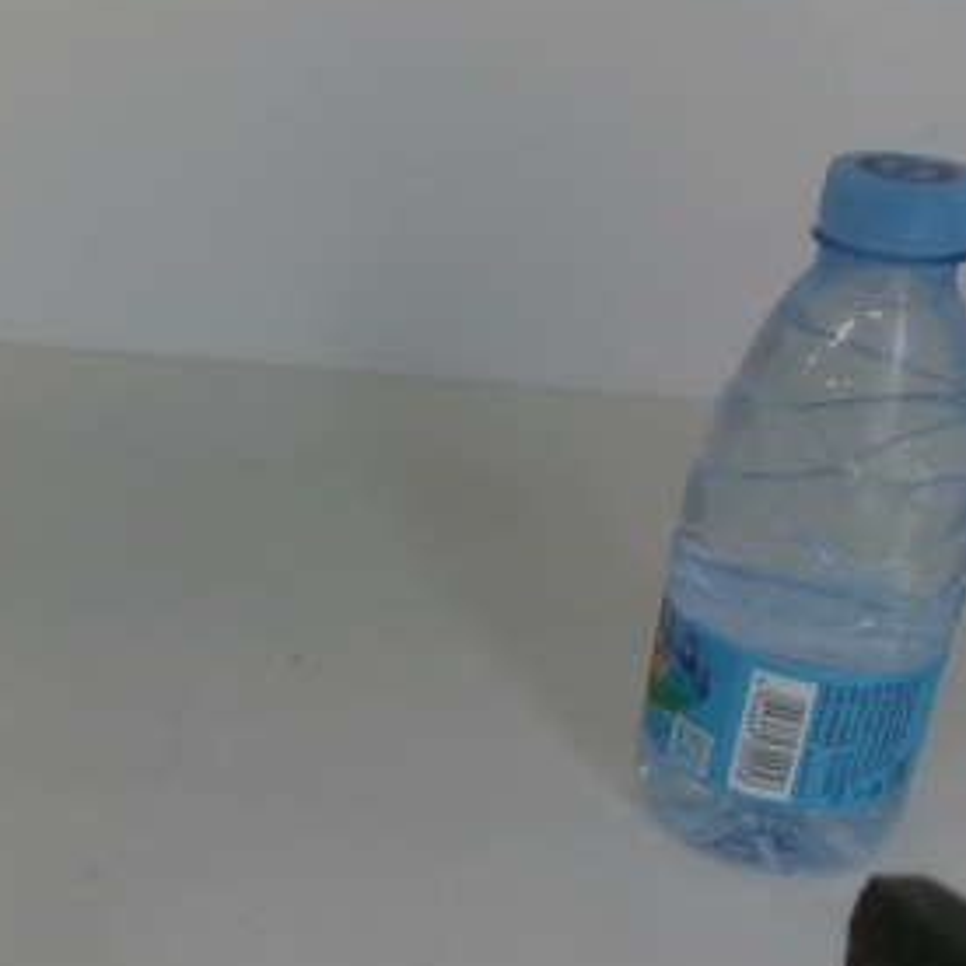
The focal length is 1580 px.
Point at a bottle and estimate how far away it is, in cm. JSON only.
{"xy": [827, 537], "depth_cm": 34.8}
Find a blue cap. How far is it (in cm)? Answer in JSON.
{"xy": [904, 201], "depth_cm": 31.7}
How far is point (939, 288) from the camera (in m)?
0.330
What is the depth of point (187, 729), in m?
0.427
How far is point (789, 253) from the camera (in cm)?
62.8
